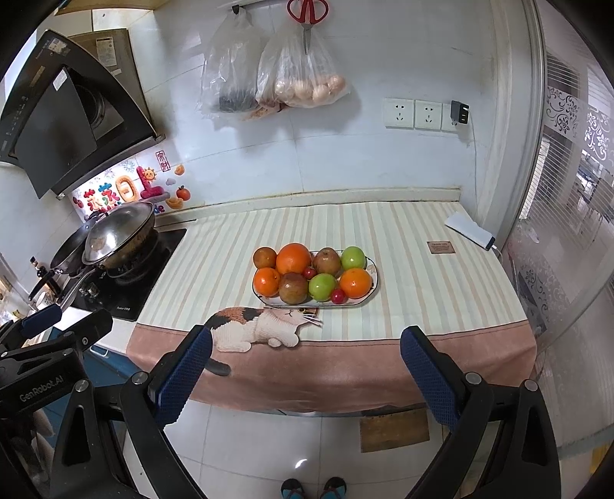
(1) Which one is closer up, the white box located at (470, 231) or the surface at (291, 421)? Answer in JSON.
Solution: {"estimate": "white box located at (470, 231)"}
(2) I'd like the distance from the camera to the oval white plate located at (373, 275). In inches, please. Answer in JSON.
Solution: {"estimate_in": 19.5}
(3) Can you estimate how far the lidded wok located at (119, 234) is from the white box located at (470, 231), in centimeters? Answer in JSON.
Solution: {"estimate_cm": 101.9}
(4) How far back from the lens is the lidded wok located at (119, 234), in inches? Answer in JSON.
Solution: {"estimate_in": 21.1}
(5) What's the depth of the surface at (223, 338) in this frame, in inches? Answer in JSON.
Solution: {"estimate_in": 18.1}
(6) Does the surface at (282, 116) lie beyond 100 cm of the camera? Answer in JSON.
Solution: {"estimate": false}
